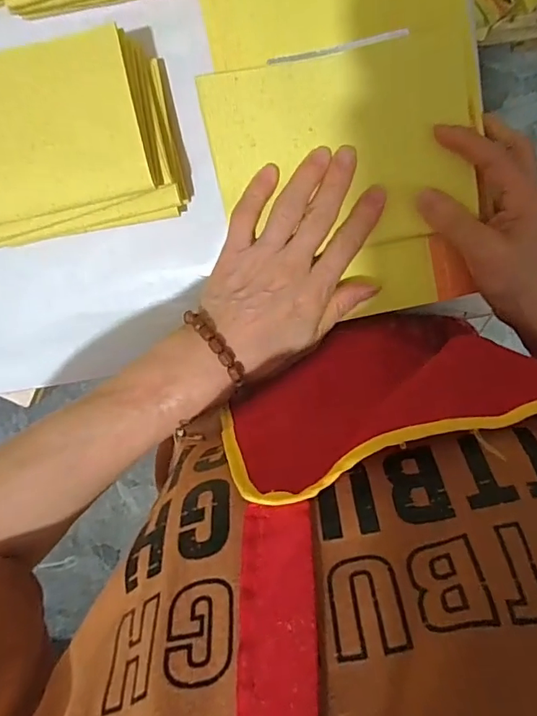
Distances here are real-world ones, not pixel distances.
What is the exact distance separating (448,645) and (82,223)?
0.36 m

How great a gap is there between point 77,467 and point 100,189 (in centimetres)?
19.8

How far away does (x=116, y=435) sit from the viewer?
28.6 centimetres

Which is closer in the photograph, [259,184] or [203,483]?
[203,483]

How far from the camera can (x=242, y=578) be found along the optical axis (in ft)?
0.57

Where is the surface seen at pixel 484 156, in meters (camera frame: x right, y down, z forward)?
(0.127, -0.119, 0.277)

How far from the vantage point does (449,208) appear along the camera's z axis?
0.29m

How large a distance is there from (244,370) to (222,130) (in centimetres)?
14.3

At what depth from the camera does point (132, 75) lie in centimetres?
34.6

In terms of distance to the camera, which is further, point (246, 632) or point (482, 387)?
point (482, 387)

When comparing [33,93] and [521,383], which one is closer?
[521,383]

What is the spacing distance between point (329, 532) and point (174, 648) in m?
0.06

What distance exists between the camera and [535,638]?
0.14 meters

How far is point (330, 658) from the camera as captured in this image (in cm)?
15.5

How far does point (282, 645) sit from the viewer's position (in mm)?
155

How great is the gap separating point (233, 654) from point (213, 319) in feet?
0.57

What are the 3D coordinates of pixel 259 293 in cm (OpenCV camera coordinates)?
(-0.5, -3.9, 29.0)

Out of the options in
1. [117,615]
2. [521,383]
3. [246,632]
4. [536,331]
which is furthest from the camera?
[536,331]

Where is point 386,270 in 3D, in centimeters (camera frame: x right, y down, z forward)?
(7.9, -5.9, 32.4)

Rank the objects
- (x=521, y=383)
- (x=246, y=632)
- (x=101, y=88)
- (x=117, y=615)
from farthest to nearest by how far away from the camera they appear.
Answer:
(x=101, y=88) → (x=521, y=383) → (x=117, y=615) → (x=246, y=632)

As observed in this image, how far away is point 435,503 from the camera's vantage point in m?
0.18

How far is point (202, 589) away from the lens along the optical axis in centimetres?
17.8

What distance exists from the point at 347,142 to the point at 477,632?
0.26m
